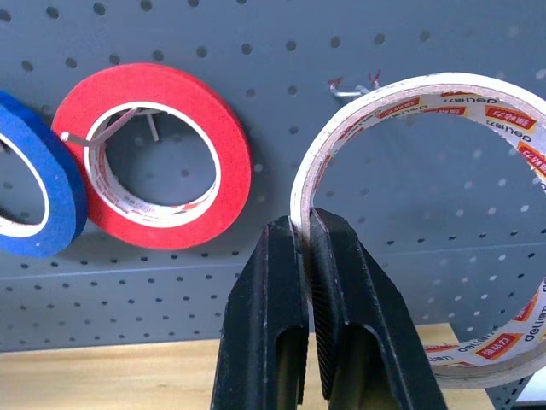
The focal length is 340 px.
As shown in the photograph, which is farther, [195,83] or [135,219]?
[135,219]

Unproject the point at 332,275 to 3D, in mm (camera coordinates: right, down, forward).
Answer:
(13, 14, 68)

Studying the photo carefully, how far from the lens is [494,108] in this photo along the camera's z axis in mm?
91

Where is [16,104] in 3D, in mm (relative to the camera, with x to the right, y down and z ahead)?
(-131, -51, 172)

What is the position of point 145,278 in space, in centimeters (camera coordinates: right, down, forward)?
(-9.9, 6.0, 26.8)

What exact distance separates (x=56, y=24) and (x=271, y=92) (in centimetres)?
11.8

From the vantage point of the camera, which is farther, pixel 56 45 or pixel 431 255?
pixel 431 255

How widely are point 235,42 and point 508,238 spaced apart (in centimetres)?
25.4

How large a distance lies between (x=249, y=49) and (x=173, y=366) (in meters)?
0.278

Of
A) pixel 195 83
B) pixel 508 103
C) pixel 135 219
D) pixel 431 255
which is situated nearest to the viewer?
pixel 508 103

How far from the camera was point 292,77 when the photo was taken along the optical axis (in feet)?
0.622

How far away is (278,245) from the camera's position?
7.6cm

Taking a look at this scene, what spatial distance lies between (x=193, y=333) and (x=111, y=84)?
0.229 m

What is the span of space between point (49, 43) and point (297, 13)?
133 mm

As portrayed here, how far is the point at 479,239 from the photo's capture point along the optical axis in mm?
265

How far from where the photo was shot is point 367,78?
19.1 cm

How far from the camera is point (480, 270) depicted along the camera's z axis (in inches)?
11.20

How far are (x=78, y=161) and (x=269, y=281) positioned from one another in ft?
0.545

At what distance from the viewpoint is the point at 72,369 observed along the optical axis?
1.026 ft

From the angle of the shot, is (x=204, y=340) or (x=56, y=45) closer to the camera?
(x=56, y=45)

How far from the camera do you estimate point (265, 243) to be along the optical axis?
7.8 centimetres

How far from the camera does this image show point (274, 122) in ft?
0.661

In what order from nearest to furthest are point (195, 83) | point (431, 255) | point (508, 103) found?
point (508, 103) < point (195, 83) < point (431, 255)
